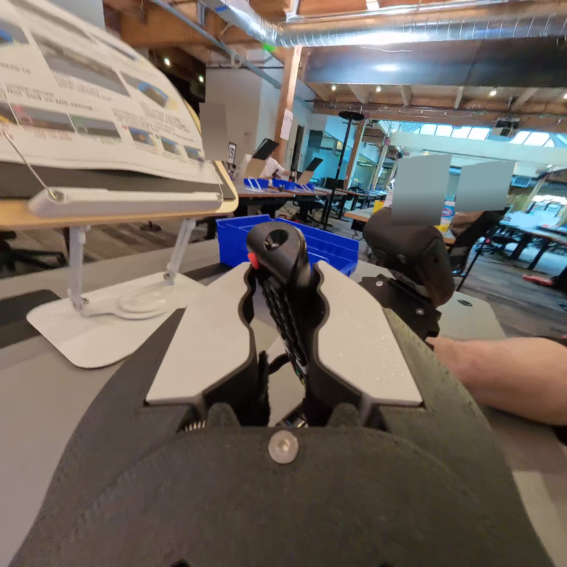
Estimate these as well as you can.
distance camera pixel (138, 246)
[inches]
Its depth is about 97.3 in.
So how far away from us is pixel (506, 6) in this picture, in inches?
Depth: 93.9 in.
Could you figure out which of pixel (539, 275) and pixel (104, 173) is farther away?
Farther: pixel (539, 275)
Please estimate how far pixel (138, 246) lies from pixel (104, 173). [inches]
roughly 101.7 in
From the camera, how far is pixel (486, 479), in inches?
Pixel (486, 479) sits about 1.9 in away.
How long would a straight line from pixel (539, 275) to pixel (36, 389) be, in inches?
About 231.9 in apart.
